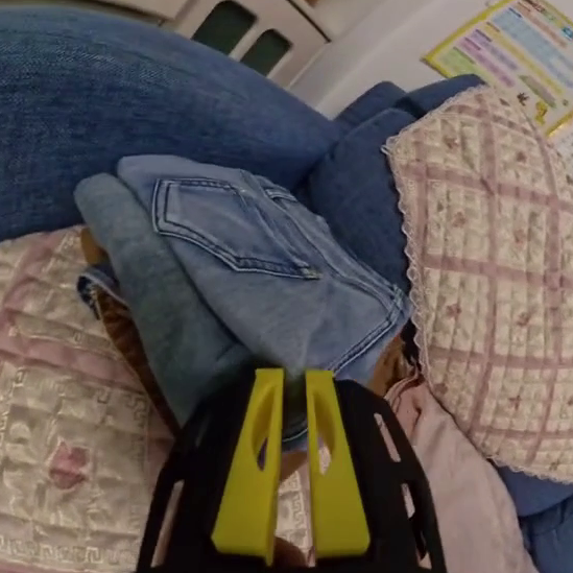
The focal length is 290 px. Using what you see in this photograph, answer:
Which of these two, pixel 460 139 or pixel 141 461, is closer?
pixel 141 461

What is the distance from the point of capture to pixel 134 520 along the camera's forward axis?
20.3 centimetres

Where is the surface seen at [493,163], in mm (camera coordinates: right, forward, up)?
(480, 597, 331)

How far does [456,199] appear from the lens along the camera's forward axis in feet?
2.028

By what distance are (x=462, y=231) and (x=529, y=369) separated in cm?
42.7

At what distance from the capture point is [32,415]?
0.206m

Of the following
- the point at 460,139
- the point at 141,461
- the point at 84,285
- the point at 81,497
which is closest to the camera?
the point at 81,497

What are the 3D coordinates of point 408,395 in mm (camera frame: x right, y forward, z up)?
(289, 622, -242)

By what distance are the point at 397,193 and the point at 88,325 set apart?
1.994 feet

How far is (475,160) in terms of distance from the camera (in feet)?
1.972

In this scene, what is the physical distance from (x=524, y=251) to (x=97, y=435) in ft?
3.014

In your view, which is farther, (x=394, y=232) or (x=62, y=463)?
(x=394, y=232)

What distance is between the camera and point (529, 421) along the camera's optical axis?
0.621 metres

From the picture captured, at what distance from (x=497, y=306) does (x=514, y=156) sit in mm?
387

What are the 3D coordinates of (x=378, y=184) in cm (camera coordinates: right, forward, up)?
(19.1, 61.5, 22.7)

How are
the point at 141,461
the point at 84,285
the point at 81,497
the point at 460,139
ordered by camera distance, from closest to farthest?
the point at 81,497 → the point at 141,461 → the point at 84,285 → the point at 460,139

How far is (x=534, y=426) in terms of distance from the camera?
0.613m

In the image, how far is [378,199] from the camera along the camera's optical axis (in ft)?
2.032

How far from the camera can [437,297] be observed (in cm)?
66.0

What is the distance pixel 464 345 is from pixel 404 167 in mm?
458

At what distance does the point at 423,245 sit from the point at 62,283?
674 millimetres

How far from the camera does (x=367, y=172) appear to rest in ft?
2.022

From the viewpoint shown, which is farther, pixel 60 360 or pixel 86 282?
pixel 86 282
